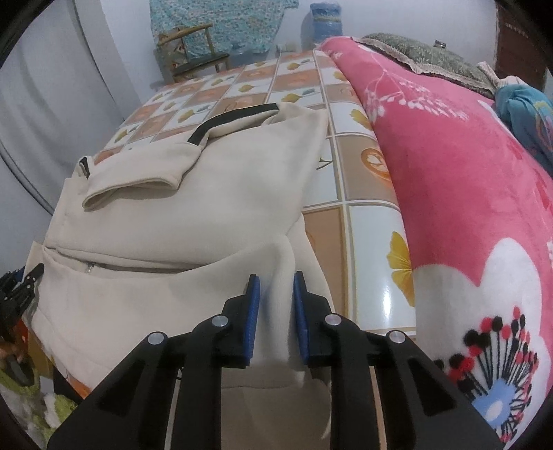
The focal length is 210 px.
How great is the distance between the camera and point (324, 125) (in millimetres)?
204

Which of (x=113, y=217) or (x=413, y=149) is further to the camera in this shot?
(x=113, y=217)

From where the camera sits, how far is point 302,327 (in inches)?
3.10

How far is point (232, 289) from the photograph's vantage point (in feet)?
0.420

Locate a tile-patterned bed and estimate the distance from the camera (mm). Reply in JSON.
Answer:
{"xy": [366, 221], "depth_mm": 142}

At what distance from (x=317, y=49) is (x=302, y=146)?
65.4cm

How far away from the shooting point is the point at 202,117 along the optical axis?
1.061 feet

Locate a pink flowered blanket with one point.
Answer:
[466,172]

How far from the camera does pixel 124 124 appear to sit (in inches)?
16.18

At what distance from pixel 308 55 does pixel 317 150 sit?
44.4 centimetres

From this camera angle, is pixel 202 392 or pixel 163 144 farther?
pixel 163 144

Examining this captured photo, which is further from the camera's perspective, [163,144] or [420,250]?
[163,144]

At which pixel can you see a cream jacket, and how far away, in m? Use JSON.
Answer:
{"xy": [207, 207], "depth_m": 0.169}

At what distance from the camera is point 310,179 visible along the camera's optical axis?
0.171 meters

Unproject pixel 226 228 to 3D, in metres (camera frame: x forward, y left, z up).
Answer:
(0.147, 0.033, 0.001)

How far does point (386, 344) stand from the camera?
2.45 inches

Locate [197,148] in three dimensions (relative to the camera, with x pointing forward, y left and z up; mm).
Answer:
(211, 84, 88)

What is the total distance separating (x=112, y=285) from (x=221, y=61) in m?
1.520

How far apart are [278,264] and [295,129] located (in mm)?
159

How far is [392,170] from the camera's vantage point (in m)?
0.176
